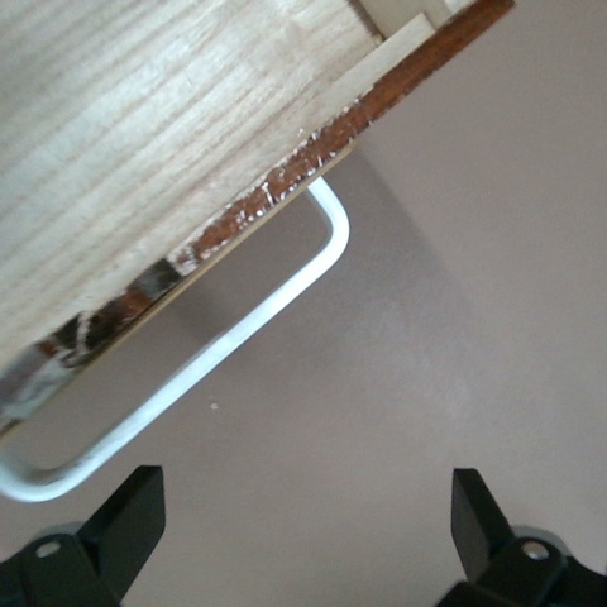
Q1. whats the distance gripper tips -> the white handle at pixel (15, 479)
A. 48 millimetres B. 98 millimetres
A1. B

